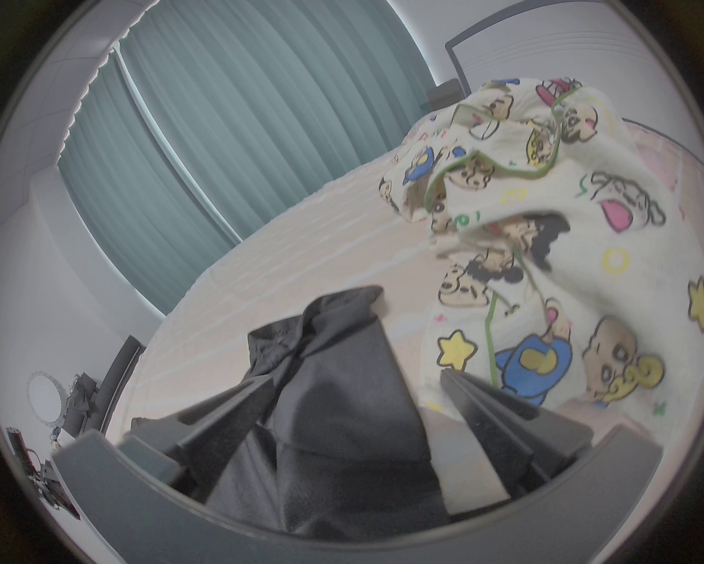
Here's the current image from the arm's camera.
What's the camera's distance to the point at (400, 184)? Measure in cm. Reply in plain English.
Looking through the camera, the point at (400, 184) is about 19 centimeters away.

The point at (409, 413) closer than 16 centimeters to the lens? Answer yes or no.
yes

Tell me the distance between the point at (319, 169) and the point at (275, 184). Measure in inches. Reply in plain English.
A straight line from the point at (319, 169) to the point at (275, 184) would be 13 inches long.

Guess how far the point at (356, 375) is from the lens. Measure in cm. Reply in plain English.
The depth of the point at (356, 375) is 10 centimeters.

